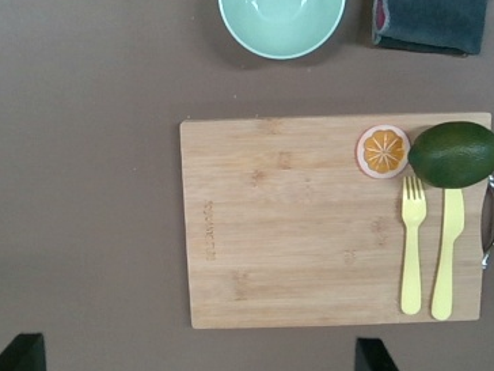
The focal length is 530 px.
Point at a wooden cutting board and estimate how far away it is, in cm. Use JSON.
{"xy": [304, 226], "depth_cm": 57.4}
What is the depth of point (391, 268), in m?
0.582
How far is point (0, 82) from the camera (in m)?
0.563
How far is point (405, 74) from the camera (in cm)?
55.4
